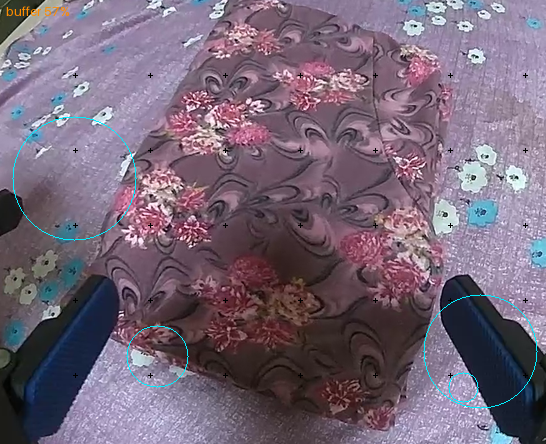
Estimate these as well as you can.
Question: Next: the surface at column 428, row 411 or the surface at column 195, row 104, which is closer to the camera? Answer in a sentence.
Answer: I'd say the surface at column 428, row 411.

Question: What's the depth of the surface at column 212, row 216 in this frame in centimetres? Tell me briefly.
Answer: Looks like 23.4 cm.

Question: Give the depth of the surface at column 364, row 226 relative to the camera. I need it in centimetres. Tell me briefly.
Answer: 21.1 cm.

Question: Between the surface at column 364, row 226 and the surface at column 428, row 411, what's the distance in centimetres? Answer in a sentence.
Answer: The distance is about 11.6 cm.

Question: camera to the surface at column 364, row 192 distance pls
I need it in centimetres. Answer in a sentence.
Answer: Its depth is about 21.9 cm.

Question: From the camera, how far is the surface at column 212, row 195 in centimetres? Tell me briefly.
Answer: About 24.3 cm.

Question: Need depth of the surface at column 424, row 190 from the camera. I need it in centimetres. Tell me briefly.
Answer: Around 21.3 cm.

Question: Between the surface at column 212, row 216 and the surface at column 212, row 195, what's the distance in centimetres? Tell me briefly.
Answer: approx 1.6 cm

